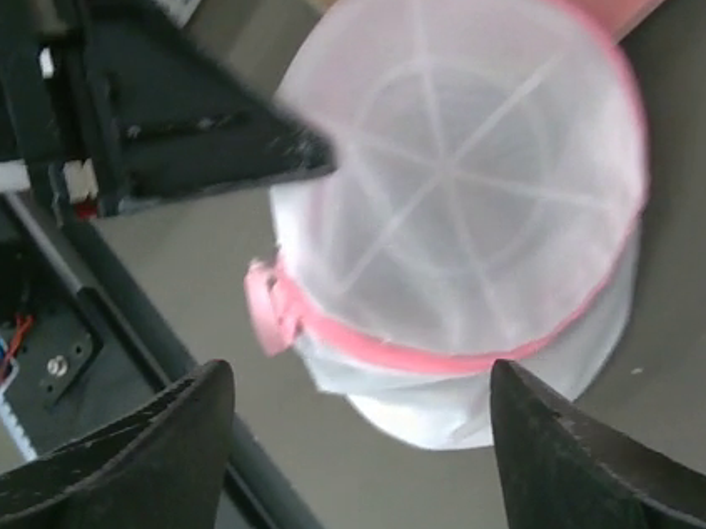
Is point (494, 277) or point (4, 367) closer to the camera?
point (494, 277)

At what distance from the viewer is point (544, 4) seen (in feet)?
0.820

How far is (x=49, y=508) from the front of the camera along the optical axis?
6.8cm

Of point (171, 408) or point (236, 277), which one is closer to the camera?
point (171, 408)

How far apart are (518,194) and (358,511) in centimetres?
21.9

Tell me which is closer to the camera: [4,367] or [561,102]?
[561,102]

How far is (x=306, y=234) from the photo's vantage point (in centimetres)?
24.1

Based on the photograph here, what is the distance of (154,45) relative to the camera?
0.689 feet

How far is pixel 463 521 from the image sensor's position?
13.62 inches

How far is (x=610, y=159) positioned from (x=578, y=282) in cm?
5.0

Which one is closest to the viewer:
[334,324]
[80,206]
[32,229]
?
[80,206]

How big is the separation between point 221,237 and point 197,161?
21.7 centimetres

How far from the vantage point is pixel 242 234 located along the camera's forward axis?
423 mm

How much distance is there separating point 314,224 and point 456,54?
0.083m

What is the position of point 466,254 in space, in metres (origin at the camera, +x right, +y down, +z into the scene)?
(0.043, -0.004, 0.247)

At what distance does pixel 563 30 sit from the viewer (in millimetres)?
250

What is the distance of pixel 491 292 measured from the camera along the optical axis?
9.79 inches

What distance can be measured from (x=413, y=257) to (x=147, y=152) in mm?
99

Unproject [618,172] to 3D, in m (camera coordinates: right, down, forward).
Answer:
(0.104, -0.036, 0.253)

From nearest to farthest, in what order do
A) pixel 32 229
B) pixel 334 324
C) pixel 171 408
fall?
pixel 171 408 < pixel 334 324 < pixel 32 229

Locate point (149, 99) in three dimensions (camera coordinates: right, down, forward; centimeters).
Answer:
(-6.4, -5.2, 20.9)

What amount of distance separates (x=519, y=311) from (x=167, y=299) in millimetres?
274

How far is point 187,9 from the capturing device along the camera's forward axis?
438 mm
